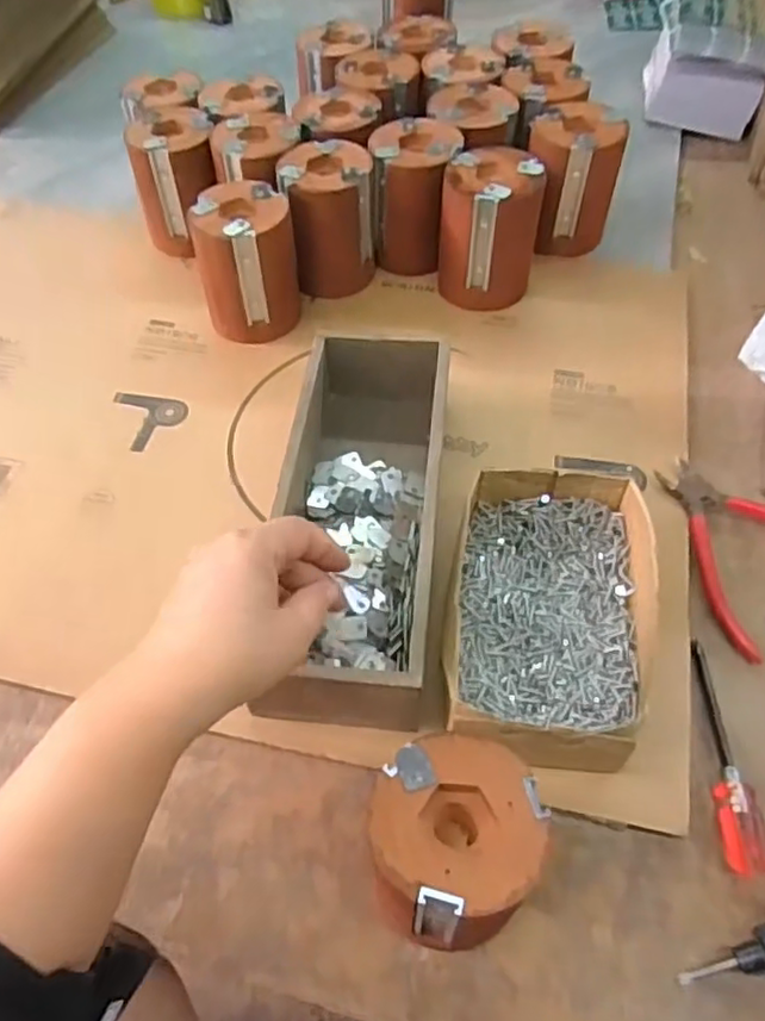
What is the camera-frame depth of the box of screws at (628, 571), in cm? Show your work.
Edges: (548, 471), (548, 769)
Actual size parallel to the image plane ≈ 17.9 cm
Size in pixels = 769 − 471 = 298 px
Focal length ≈ 740 px
Distance from the camera = focal length × actual size / size in pixels = 740 × 17.9 / 298 = 44.4 cm
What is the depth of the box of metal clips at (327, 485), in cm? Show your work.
Edges: (371, 338), (334, 723)
Actual size parallel to the image plane ≈ 25.5 cm
Size in pixels = √((371 − 334)² + (723 − 338)²) = 387 px
Distance from the camera = focal length × actual size / size in pixels = 740 × 25.5 / 387 = 48.8 cm
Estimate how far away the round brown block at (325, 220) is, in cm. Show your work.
Edges: (325, 140), (329, 300)
Actual size parallel to the image plane ≈ 13.8 cm
Size in pixels = √((329 − 325)² + (300 − 140)²) = 160 px
Distance from the camera = focal length × actual size / size in pixels = 740 × 13.8 / 160 = 63.8 cm
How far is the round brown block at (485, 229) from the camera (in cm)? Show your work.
Edges: (500, 147), (473, 311)
Actual size parallel to the image plane ≈ 13.9 cm
Size in pixels = √((500 − 473)² + (311 − 147)²) = 166 px
Distance from the camera = focal length × actual size / size in pixels = 740 × 13.9 / 166 = 62.0 cm
